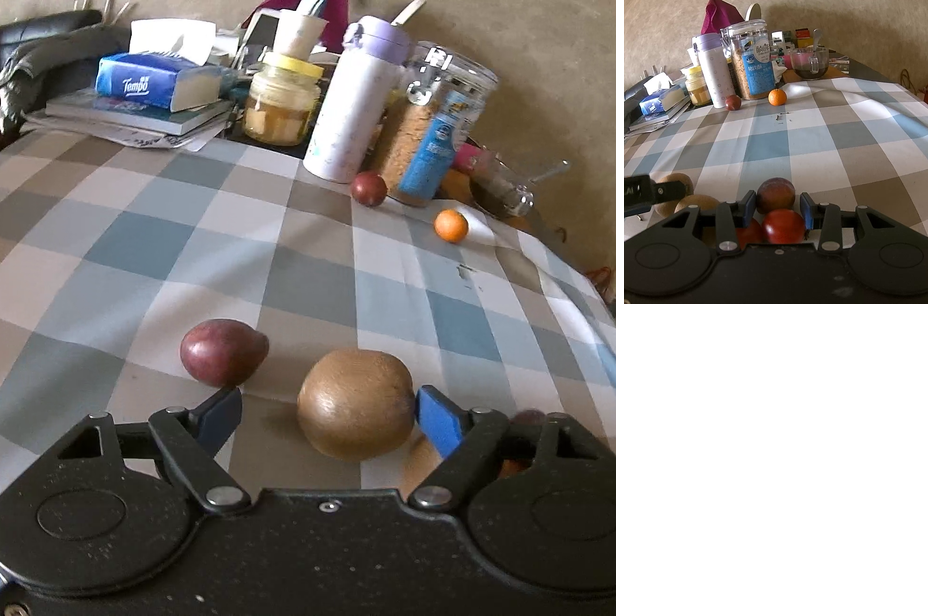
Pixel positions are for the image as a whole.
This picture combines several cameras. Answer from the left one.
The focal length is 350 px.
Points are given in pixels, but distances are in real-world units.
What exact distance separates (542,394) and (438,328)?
10.8 cm

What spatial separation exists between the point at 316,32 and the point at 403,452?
49.9 cm

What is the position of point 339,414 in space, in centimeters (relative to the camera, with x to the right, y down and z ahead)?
(1.2, 4.4, 14.0)

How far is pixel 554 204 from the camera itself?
1.438m

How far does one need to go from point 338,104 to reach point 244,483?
34.5cm

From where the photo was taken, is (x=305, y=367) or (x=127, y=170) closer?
(x=305, y=367)

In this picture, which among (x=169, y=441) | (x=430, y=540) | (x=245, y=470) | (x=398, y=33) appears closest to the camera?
(x=430, y=540)

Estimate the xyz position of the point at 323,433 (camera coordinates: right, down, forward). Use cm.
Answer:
(0.6, 5.3, 14.2)

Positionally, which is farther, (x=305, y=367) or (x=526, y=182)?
(x=526, y=182)

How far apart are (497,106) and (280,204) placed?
1.437 meters

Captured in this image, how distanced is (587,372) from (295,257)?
0.317 m

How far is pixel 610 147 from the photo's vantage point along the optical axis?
1.151 metres

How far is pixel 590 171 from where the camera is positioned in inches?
50.03

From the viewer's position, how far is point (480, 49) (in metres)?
1.027

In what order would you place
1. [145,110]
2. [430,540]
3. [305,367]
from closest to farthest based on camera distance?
[430,540]
[305,367]
[145,110]

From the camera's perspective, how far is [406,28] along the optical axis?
1025 millimetres

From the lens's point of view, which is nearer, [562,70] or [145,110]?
[145,110]

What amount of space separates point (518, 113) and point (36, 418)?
5.738 ft

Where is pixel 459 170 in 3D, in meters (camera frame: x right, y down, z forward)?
(0.256, -0.236, 0.532)

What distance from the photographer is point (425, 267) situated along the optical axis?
0.309 metres

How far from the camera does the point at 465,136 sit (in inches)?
13.24

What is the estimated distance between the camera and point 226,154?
14.13 inches

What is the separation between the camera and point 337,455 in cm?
14.6
